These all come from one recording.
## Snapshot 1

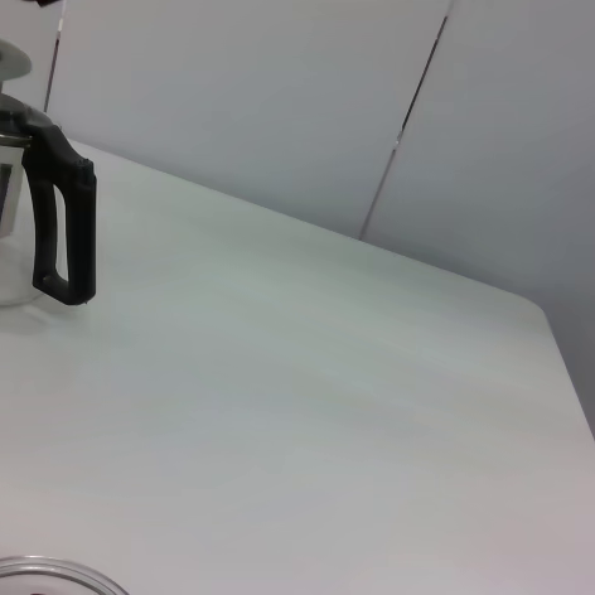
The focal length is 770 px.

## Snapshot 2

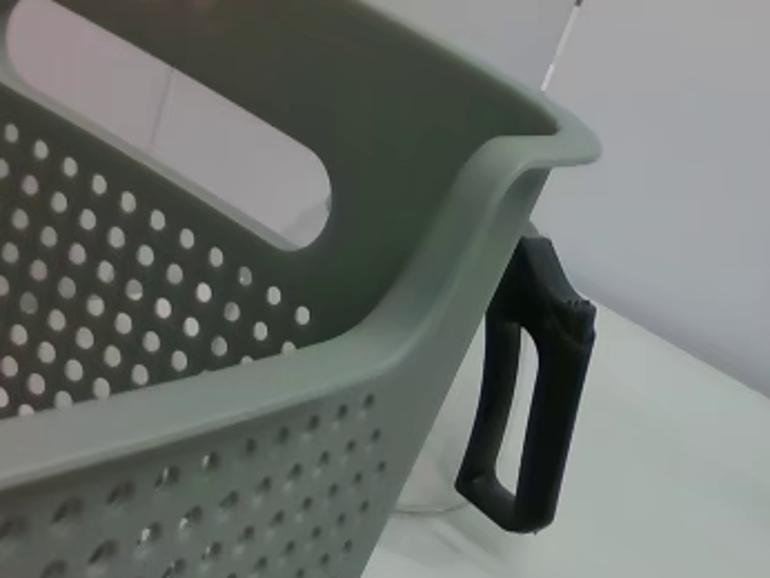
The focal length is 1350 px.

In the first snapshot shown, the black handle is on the left.
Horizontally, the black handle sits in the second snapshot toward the right.
